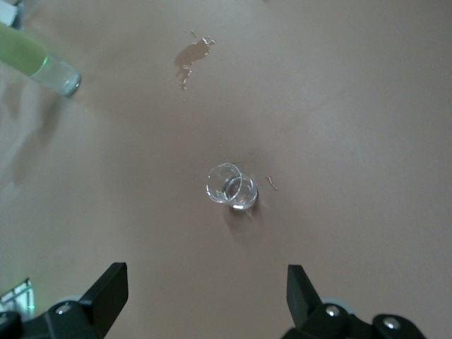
In the end effector's own frame, reaching the tumbler takes a move of 0.020 metres to the right, 0.008 metres up and 0.216 metres forward.
